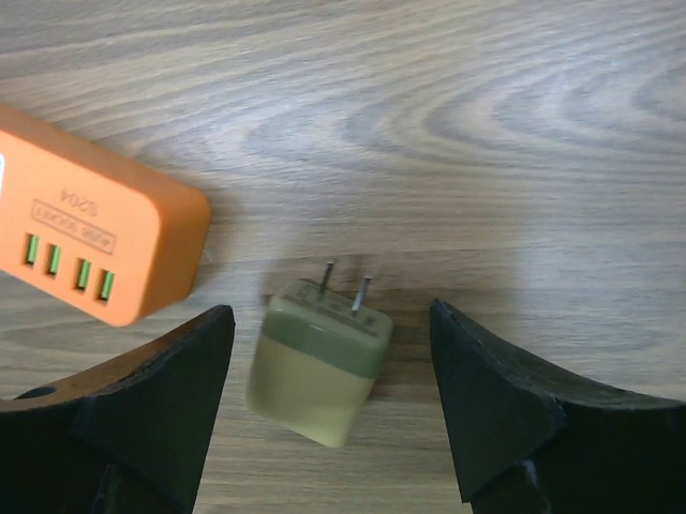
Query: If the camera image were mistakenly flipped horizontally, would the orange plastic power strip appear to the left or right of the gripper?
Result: right
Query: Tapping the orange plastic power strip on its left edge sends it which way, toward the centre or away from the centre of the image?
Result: toward the centre
